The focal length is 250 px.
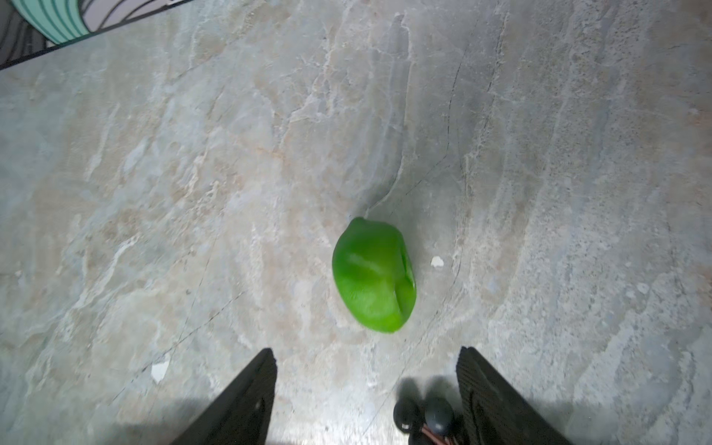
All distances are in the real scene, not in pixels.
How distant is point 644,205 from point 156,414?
0.391 m

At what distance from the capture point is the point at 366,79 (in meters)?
0.197

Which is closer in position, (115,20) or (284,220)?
(284,220)

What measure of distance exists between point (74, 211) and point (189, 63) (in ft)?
0.578

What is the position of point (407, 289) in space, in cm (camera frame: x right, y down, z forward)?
(2.4, 3.9, 14.6)

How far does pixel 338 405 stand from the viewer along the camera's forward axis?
0.183 m

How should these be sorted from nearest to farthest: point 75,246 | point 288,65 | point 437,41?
point 437,41 → point 288,65 → point 75,246

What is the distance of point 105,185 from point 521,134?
363mm

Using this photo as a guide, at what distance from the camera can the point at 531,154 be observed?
0.561 feet

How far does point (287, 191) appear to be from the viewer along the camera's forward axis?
203 millimetres

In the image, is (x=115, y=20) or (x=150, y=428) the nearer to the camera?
(x=150, y=428)

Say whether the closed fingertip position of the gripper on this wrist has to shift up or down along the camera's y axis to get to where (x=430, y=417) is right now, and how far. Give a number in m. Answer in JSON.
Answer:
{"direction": "down", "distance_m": 0.066}

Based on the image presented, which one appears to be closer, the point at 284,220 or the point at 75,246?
the point at 284,220

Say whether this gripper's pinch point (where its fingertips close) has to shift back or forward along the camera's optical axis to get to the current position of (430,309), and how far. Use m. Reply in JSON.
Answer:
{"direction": "forward", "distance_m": 0.082}

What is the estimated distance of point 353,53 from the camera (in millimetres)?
200

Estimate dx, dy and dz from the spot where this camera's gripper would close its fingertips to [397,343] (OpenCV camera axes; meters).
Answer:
(0.023, 0.033, 0.084)

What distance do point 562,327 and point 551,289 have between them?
0.023 metres

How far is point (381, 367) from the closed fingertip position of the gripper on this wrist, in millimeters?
99

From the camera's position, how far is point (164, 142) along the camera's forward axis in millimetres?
229

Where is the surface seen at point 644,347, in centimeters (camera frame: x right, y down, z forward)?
(16.9, 7.3, 15.1)

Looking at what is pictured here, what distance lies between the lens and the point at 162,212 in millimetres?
224

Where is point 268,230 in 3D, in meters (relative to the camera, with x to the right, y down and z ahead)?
(-0.079, 0.009, 0.203)

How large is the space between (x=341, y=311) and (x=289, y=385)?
0.068m

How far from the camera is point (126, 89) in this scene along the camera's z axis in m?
0.242

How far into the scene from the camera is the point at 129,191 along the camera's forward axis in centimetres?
23.2

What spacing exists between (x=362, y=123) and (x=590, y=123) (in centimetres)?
15.4

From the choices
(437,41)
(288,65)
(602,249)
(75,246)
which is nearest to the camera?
(602,249)
